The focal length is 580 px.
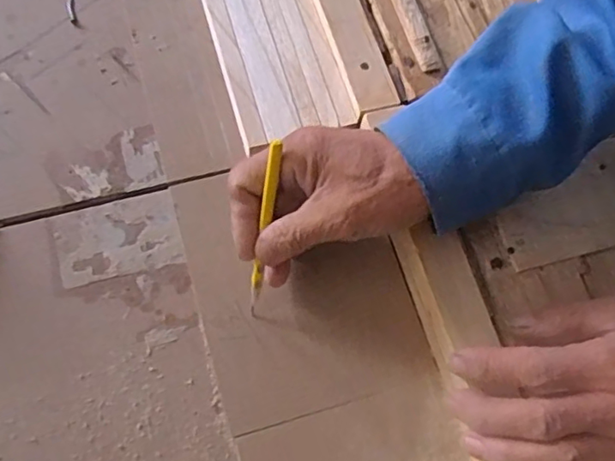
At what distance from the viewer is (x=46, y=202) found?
404 mm

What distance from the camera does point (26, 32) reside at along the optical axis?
0.447 metres

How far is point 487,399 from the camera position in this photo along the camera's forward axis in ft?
1.076

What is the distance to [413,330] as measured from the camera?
0.392 metres

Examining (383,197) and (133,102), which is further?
(133,102)

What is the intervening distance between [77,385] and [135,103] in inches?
8.19

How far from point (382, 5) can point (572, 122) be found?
18.4cm

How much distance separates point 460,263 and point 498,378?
0.077 meters

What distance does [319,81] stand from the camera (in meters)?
0.428

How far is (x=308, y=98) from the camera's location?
1.384 feet

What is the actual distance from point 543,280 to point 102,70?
1.160 feet

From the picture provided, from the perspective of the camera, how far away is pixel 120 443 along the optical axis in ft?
1.170

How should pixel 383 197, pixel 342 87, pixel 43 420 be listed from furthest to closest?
pixel 342 87
pixel 43 420
pixel 383 197

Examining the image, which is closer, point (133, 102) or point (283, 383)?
point (283, 383)

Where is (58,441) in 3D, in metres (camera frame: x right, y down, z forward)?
(-0.152, 0.130, 0.353)

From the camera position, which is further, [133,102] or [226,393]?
[133,102]

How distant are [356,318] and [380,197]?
104mm

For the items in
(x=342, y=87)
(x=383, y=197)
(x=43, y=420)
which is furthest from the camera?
(x=342, y=87)

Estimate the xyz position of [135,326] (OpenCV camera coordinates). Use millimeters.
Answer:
(-113, 64, 382)

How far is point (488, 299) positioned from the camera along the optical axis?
36.7cm

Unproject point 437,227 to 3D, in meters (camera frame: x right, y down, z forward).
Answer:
(0.078, -0.002, 0.347)

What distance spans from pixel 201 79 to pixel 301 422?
0.855 feet

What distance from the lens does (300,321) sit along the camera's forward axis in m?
0.388
